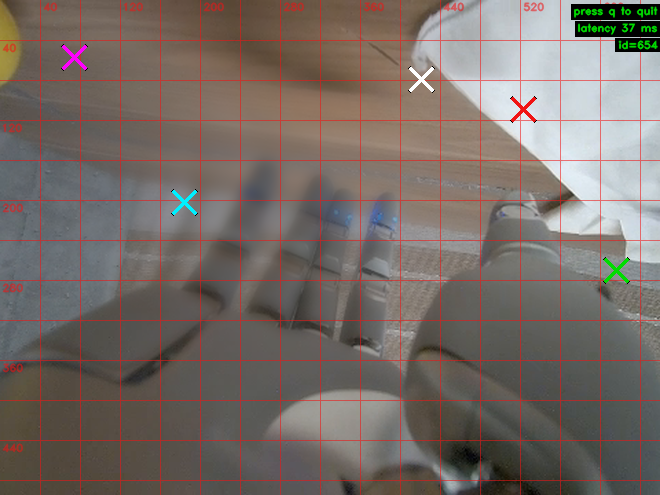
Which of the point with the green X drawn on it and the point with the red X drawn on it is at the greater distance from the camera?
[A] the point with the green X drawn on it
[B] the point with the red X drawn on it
A
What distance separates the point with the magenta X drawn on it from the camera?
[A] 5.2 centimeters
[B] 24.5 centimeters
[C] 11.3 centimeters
B
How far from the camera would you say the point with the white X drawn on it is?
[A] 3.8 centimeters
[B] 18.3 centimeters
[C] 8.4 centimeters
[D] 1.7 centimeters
B
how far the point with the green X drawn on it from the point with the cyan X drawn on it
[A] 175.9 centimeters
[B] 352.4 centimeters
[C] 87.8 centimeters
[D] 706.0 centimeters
C
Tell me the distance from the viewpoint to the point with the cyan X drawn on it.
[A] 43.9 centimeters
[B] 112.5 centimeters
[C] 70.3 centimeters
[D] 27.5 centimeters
C
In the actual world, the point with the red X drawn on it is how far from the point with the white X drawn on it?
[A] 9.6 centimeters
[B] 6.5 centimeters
B
